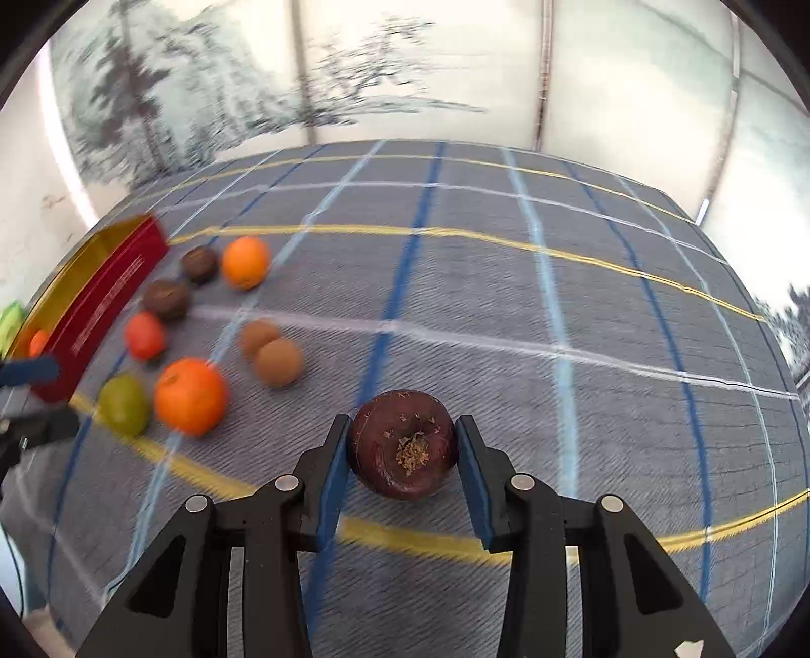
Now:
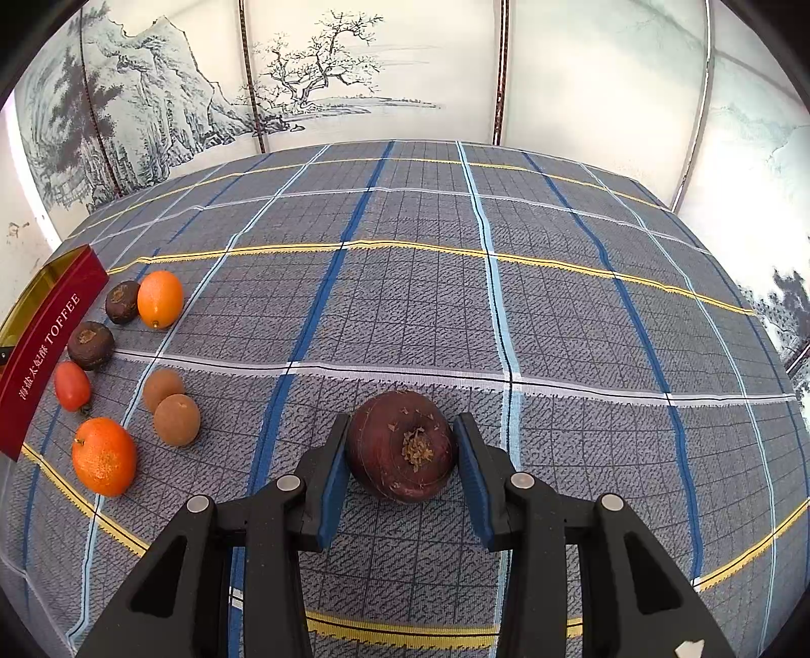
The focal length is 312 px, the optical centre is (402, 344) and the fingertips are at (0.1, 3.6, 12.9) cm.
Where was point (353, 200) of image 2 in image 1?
[417, 192]
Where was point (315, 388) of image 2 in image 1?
[410, 344]
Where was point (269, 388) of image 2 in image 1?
[367, 342]
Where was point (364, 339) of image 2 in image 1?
[446, 307]
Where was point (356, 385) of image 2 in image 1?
[444, 345]
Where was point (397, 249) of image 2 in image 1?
[462, 238]
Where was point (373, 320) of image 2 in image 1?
[451, 293]
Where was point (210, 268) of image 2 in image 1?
[288, 241]
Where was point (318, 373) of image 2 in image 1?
[411, 332]
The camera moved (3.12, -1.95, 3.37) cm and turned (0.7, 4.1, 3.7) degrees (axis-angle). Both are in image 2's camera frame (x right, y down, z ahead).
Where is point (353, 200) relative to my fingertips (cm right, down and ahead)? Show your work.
Match in image 1: (417, 192)
Lens distortion: too large to triangulate
Depth by eye ≈ 26.7 cm
Right of the camera ≈ -4.7 cm
Down from the camera ≈ -13.5 cm
Offset = (right, down, depth) − fingertips = (-4.7, -13.5, 26.7) − (0.1, 3.6, 12.9) = (-4.8, -17.1, 13.8) cm
Between the fingers? no
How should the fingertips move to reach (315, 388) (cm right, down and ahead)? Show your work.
Match in image 1: (410, 344)
Lens distortion: small
With the camera's turn undone = (410, 344) rotated by (-0.7, -4.1, -3.7) degrees = (388, 348)
Disparity in x = 388 − 315 = 73 px
Pixels from centre = 388 − 402 = -14 px
Depth = (focal length × move right − pixels from centre × move ahead) / disparity = (312 × 3.12 − (-14) × 3.37) / 73 = (973.44 − (-47.18)) / 73 = 1020.62 / 73 = 14.0 cm
Right of the camera ≈ -4.1 cm
Down from the camera ≈ 2.1 cm
Offset = (right, down, depth) − fingertips = (-4.1, 2.1, 14.0) − (0.1, 3.6, 12.9) = (-4.2, -1.5, 1.1) cm
Between the fingers? maybe
